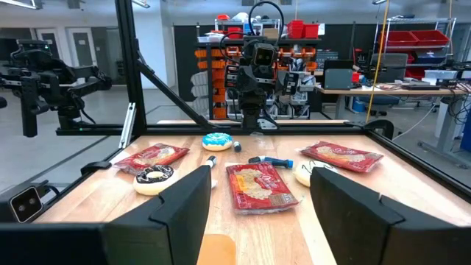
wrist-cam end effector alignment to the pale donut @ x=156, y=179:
16 cm left, 18 cm down
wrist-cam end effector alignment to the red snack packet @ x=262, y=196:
3 cm right, 19 cm down
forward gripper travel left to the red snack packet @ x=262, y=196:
25 cm
